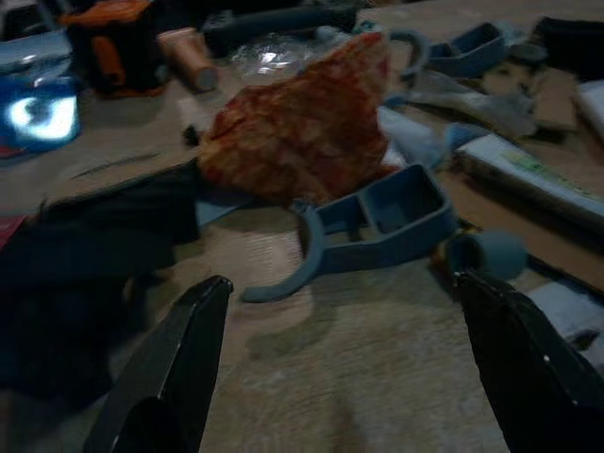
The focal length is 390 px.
please estimate depth for the point at (84, 425)
Answer: About 18.0 centimeters
What's the range from the camera to the point at (560, 138)?
Answer: About 31.8 centimeters
I'm checking: the crumpled red wrapper seen at (302, 127) further than 60 centimeters from the camera? True or false?
Answer: False
